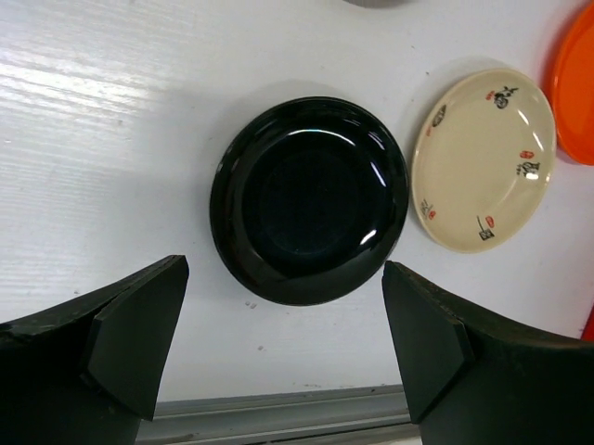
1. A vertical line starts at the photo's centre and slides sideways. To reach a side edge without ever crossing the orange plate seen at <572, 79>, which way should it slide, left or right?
left
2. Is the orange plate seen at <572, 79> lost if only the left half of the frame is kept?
yes
